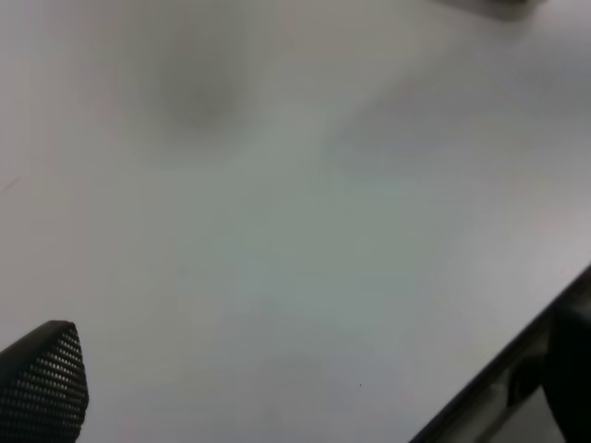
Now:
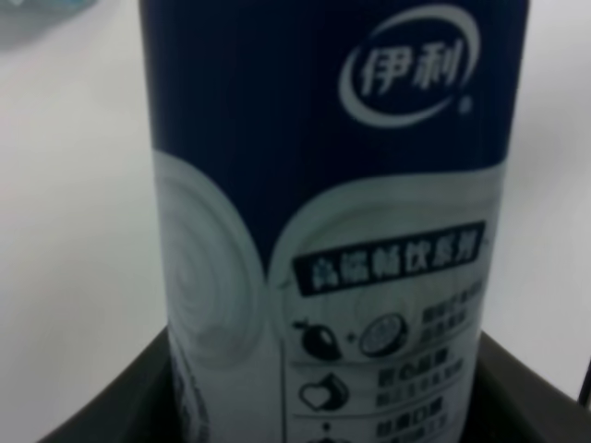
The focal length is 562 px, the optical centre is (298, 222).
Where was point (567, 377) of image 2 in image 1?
[565, 261]
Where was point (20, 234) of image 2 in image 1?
out of view
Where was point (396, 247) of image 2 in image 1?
out of view
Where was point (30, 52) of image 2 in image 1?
out of view
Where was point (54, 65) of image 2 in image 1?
out of view
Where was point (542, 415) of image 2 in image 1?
out of view
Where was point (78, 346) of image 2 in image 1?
[187, 76]
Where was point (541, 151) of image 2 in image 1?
out of view
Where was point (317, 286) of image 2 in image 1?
out of view
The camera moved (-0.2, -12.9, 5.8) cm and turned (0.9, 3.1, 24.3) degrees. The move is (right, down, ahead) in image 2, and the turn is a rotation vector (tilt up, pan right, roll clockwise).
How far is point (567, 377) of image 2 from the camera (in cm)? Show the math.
Same point in image 1: (565, 261)
Lens distortion: small
Corrected for the turn = (565, 261) rotated by (-0.9, -3.1, -24.3) degrees = (524, 164)
Disparity in y = 164 - 377 = -213 px
Pixels from centre = 164 - 222 = -58 px
Depth = (focal length * move down - pixels from centre * move ahead) / disparity = (562 * (-12.9) - (-58) * 5.8) / (-213) = (-7249.8 - (-336.4)) / (-213) = -6913.4 / (-213) = 32.5 cm
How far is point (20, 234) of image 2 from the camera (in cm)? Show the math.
Same point in image 1: out of view, so can't triangulate
Depth ~ 36.8 cm
